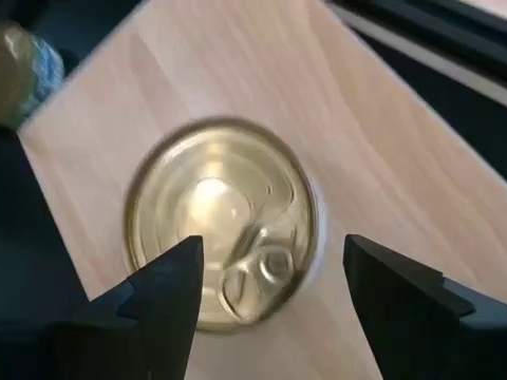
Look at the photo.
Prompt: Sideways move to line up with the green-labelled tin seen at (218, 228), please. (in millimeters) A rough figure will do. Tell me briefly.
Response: 22 mm to the left, roughly.

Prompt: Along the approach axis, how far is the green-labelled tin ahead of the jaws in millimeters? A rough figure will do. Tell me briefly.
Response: Roughly 27 mm.

